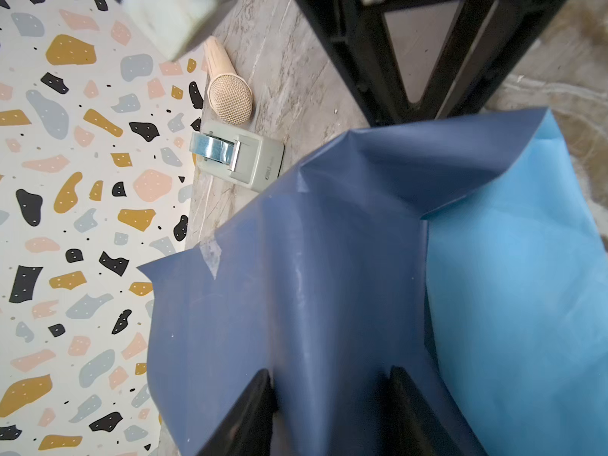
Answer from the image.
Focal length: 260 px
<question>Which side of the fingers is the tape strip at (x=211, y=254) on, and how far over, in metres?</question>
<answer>0.071 m to the left, roughly.</answer>
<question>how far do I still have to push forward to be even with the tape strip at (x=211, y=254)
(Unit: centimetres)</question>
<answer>Close to 7.1 cm.</answer>
